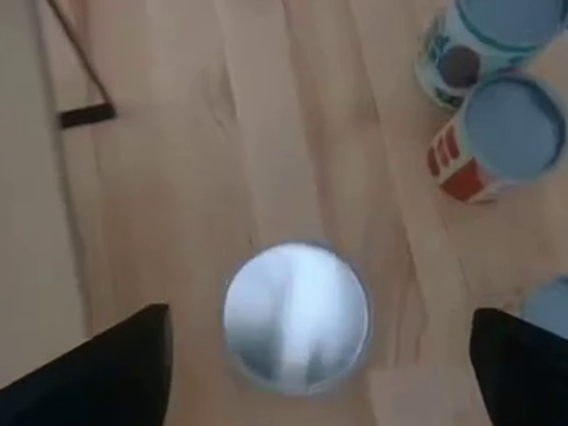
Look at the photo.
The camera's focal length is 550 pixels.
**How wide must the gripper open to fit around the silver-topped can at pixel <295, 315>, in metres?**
The silver-topped can at pixel <295, 315> is approximately 0.064 m in width.

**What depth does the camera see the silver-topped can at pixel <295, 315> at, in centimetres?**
From the viewpoint of this photo, the silver-topped can at pixel <295, 315> is 23.9 cm away.

